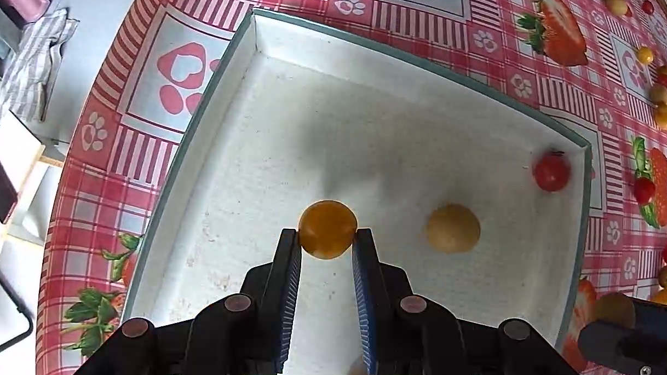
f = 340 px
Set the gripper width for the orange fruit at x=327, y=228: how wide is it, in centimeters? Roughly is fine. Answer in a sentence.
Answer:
The true width of the orange fruit at x=327, y=228 is 2 cm.
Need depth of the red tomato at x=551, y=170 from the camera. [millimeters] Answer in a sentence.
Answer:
The red tomato at x=551, y=170 appears at a camera distance of 169 mm.
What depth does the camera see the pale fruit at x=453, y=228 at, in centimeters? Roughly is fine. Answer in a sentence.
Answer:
From the lens, the pale fruit at x=453, y=228 is about 15 cm away.
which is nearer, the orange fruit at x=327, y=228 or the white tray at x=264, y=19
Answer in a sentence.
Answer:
Between the orange fruit at x=327, y=228 and the white tray at x=264, y=19, the one more in the foreground is the orange fruit.
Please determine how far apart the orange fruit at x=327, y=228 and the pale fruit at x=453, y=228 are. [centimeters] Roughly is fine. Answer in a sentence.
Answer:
The real-world distance between the orange fruit at x=327, y=228 and the pale fruit at x=453, y=228 is approximately 7 cm.
